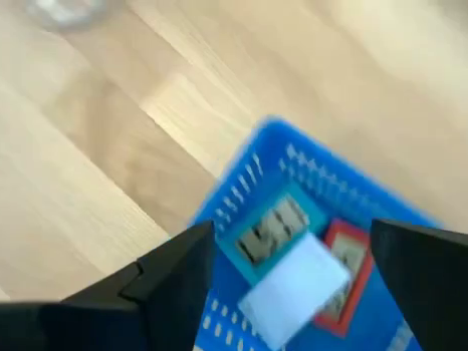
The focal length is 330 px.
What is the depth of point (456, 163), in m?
0.232
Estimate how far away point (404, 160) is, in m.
0.230
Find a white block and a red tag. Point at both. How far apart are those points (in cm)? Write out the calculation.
White block: pixel (292, 286), depth ≈ 18.5 cm
Red tag: pixel (354, 299), depth ≈ 20.1 cm
Gap in the image plane ≈ 4.1 cm
Depth gap = 20.1 − 18.5 = 1.6 cm
Distance = √(gap in the image plane² + depth gap²) = √(4.1² + 1.6²) = 4.4 cm
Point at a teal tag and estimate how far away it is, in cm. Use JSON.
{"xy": [269, 236], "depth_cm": 20.4}
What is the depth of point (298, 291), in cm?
18.4
